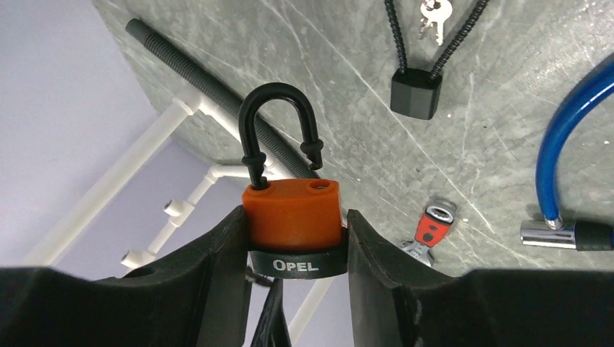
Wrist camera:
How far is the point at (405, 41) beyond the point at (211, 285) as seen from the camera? 13.4 cm
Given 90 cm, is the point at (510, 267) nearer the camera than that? Yes
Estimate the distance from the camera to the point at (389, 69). 24.3 cm
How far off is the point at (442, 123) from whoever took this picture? 26.0 cm
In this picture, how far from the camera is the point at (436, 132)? 27.2 cm
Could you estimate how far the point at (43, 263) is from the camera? 35.4 cm
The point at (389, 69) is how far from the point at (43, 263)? 42.5 cm
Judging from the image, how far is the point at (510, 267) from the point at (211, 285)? 44.3 cm
